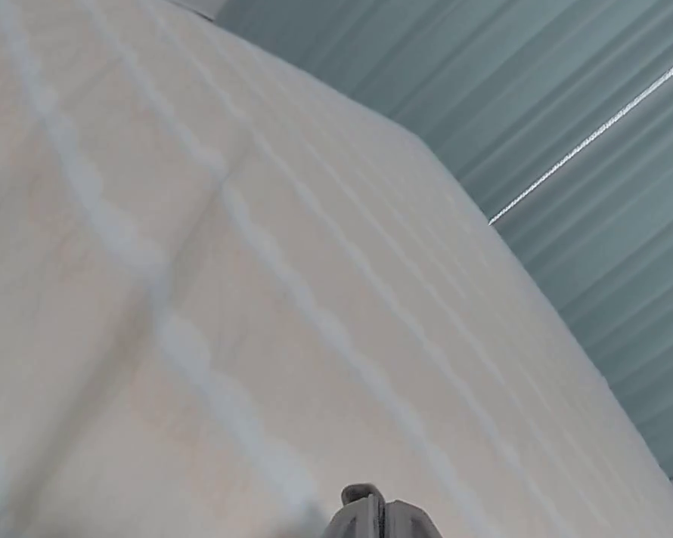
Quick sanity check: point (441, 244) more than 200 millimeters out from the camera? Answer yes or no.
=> yes
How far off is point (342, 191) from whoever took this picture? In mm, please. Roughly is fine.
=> 338 millimeters
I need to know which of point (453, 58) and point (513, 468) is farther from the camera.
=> point (453, 58)
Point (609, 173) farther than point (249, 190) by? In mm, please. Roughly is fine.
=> 898 millimeters
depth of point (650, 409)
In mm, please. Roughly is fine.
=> 1122 millimeters
